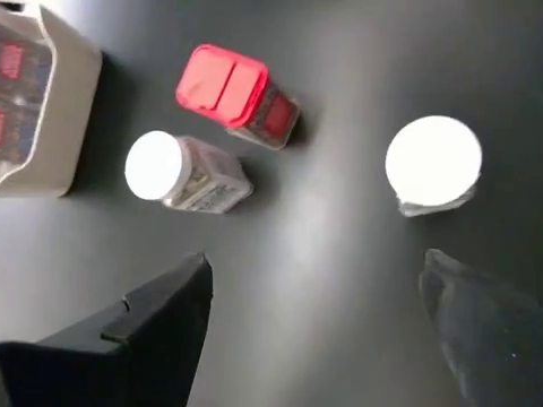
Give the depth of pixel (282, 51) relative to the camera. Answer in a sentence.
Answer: The z-distance from the camera to pixel (282, 51) is 327 millimeters.
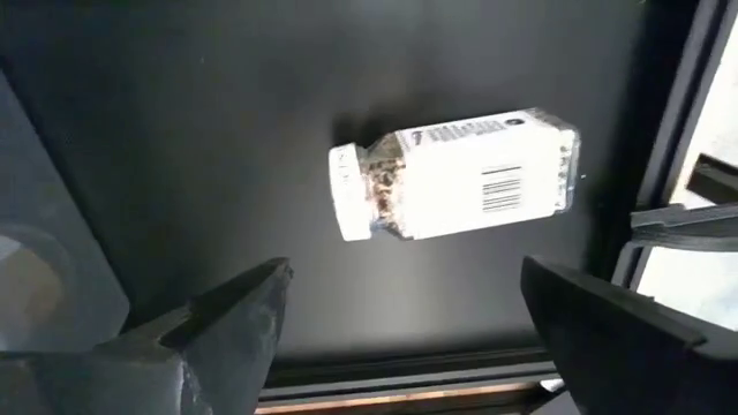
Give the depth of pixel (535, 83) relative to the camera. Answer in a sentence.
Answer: The z-distance from the camera to pixel (535, 83) is 195 millimeters.
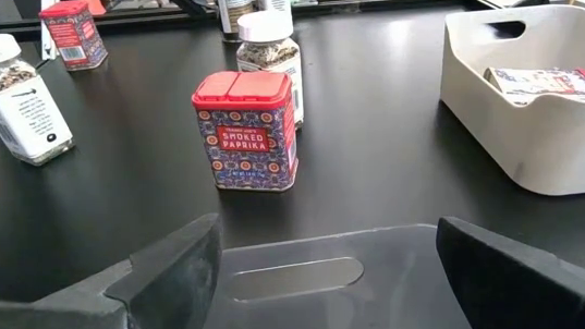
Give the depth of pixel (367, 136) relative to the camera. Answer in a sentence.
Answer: The z-distance from the camera to pixel (367, 136) is 352 millimeters.
